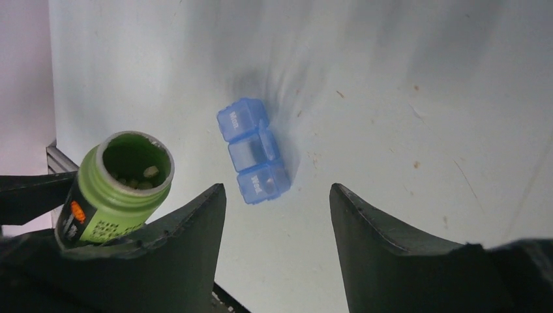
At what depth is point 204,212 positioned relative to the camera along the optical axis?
104 millimetres

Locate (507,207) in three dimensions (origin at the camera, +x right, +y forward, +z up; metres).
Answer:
(0.130, 0.158, -0.028)

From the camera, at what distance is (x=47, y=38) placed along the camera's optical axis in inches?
20.27

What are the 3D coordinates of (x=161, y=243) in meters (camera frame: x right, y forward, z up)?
(-0.031, 0.073, -0.023)

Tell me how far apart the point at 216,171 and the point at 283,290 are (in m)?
0.135

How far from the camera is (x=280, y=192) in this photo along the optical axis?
9.18 inches

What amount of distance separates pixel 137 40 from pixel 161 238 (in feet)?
1.115

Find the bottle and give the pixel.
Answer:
[127, 180]

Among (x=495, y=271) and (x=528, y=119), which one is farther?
(x=528, y=119)

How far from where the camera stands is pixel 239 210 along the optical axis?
284mm

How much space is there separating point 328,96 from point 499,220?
0.132 m

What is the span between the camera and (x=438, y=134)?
6.77 inches

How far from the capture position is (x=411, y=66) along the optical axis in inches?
6.88

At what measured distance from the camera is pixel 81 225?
16.3 cm

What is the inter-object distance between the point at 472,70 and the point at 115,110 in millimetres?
419

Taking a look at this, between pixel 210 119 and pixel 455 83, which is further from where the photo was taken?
pixel 210 119

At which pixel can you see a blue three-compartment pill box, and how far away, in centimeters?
(254, 150), 23.5 centimeters

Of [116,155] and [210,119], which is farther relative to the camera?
[210,119]

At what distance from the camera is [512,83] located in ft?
0.487
